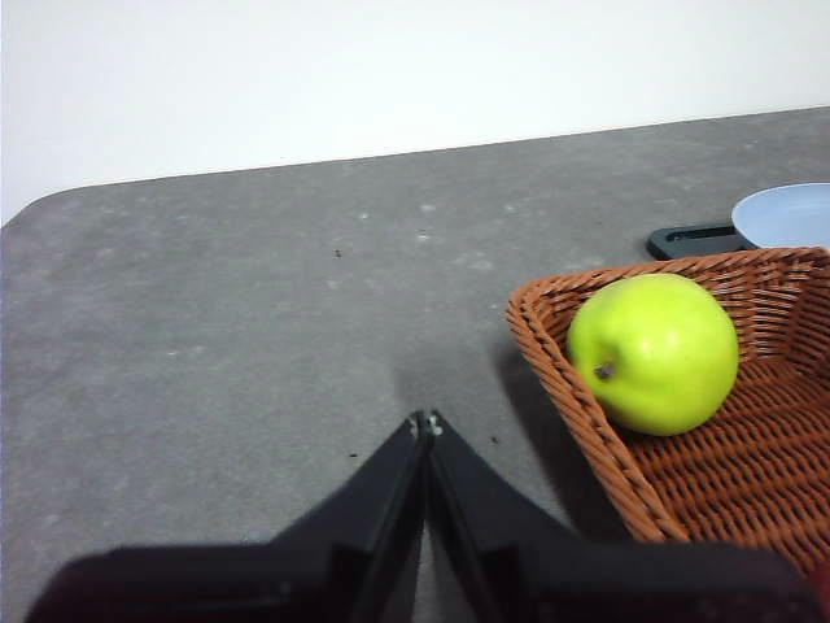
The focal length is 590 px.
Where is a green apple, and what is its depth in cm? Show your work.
Location: (652, 340)
Edges: (611, 283), (705, 420)
Span in pixels = √((705 - 611)² + (420 - 283)²) = 166 px
Physical span ≈ 7.2 cm
Distance from the camera = focal length × physical span / span in pixels = 590 × 7.2 / 166 = 25.6 cm
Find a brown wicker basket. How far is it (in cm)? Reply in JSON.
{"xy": [742, 479], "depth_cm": 25.8}
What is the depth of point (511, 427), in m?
0.315
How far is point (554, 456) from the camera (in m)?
0.295
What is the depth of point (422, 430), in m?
0.119
